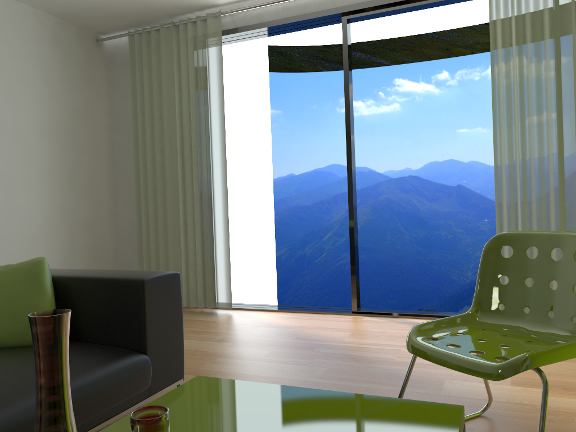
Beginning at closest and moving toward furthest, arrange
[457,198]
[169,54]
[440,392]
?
[440,392]
[169,54]
[457,198]

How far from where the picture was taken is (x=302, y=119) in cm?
1021

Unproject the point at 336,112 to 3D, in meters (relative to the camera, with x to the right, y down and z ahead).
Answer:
(0.99, -2.11, 10.20)

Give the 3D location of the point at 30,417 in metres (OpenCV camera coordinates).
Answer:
(-0.73, 0.57, 1.41)

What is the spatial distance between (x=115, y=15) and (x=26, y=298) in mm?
3246

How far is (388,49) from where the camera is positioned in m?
9.95

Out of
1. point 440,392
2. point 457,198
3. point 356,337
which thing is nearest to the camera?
point 440,392

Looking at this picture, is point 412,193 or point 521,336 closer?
point 521,336

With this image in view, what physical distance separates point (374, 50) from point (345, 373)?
28.3 feet

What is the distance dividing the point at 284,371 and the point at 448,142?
26.0 ft

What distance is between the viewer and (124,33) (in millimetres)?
4827

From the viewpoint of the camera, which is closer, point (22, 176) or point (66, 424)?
point (66, 424)

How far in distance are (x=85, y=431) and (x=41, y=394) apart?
3.95 feet

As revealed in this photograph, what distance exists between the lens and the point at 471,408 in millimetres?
2103

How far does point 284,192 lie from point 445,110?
3.51 m

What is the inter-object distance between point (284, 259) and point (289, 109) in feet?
10.1

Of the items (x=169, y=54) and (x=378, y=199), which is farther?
(x=378, y=199)

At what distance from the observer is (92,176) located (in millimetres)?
4715

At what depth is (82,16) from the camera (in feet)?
14.3

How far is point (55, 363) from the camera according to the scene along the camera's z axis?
615 mm

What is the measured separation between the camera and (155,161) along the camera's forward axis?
463 centimetres

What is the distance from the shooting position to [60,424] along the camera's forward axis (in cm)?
61

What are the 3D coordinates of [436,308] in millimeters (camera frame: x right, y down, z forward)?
(2905, 1814, 9777)
